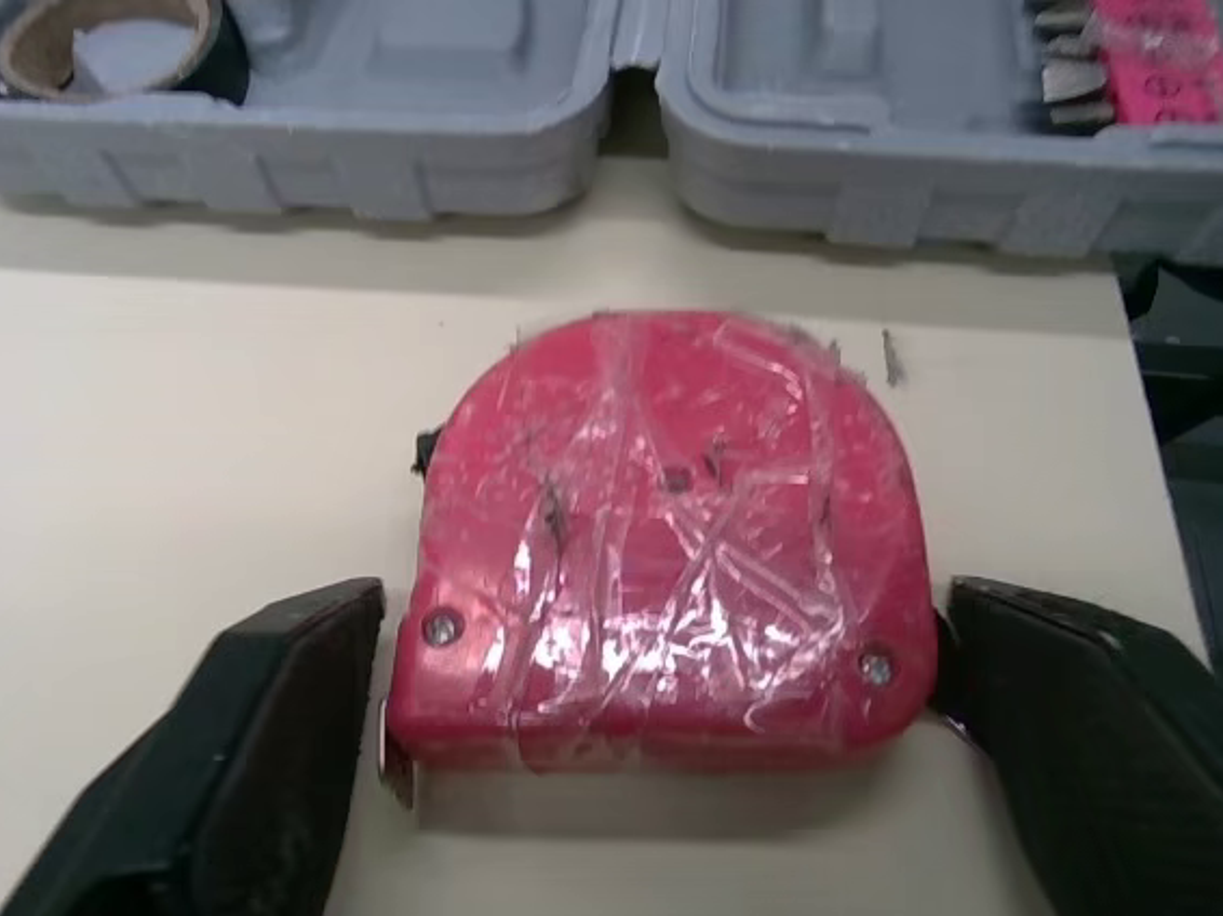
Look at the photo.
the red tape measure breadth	2.1 in
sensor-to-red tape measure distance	3.5 in
